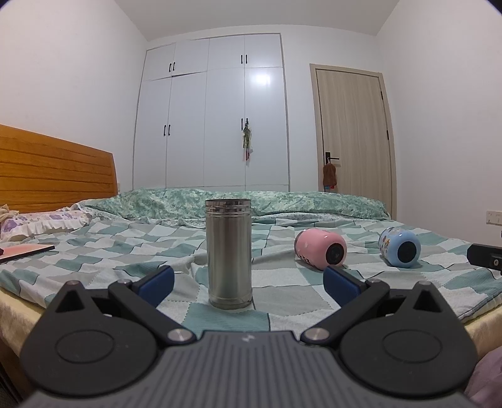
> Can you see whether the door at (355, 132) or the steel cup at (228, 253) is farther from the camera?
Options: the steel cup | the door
the door
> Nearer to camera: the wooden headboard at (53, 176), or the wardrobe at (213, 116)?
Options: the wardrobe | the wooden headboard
the wooden headboard
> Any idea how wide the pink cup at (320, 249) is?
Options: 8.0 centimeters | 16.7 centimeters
8.0 centimeters
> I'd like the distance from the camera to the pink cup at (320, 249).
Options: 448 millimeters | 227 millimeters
448 millimeters
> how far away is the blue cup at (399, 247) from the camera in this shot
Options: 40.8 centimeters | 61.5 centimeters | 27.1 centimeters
40.8 centimeters
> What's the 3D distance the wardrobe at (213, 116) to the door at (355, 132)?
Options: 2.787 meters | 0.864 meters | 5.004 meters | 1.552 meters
1.552 meters
